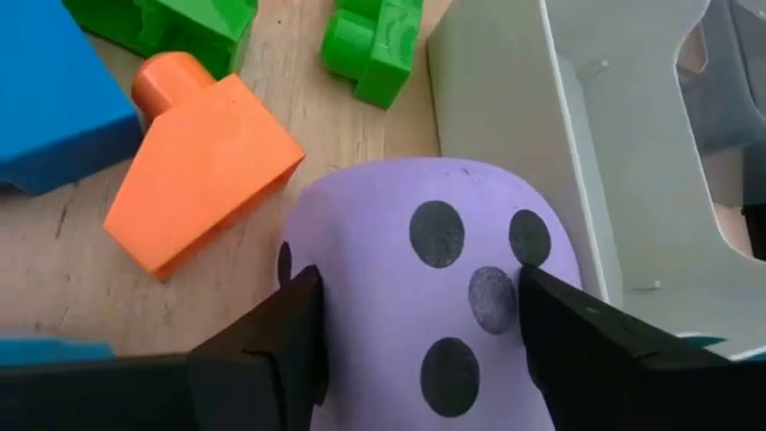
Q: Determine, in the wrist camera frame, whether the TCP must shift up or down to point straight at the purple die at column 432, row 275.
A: Camera frame says up.
